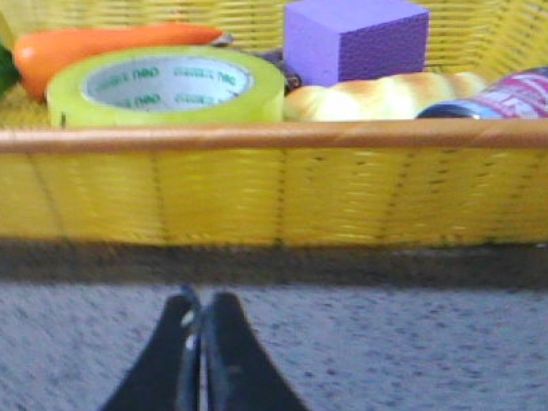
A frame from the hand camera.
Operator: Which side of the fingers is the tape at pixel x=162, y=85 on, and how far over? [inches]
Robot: 0.7 inches to the left
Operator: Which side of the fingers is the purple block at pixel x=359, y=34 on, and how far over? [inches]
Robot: 3.5 inches to the right
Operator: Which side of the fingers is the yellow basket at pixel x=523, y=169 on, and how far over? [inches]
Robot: 4.3 inches to the right
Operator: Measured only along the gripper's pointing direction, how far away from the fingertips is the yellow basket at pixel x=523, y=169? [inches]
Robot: 4.3 inches
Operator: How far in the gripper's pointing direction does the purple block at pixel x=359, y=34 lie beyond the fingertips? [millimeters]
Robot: 262 millimeters
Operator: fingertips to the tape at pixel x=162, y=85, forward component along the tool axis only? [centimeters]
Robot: 24.5 centimeters
